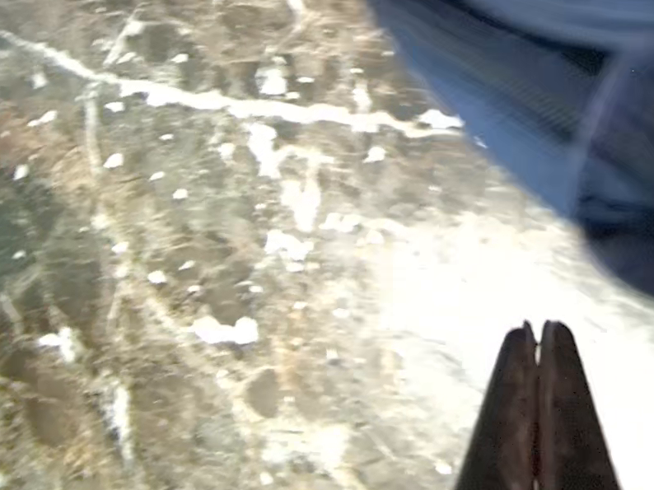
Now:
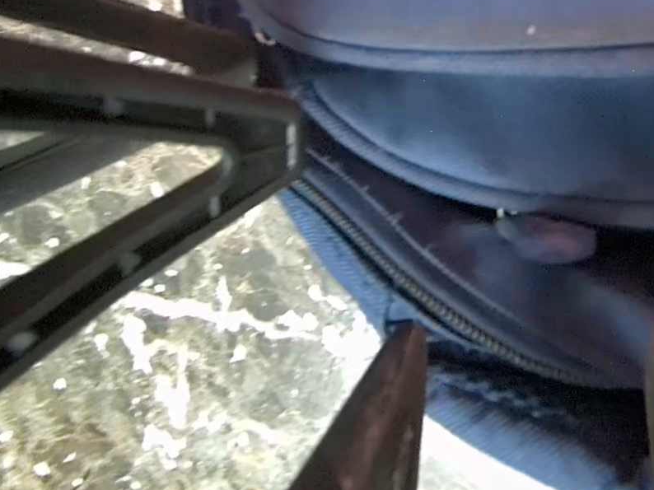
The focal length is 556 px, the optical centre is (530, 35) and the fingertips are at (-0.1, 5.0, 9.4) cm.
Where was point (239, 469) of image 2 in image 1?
[369, 268]
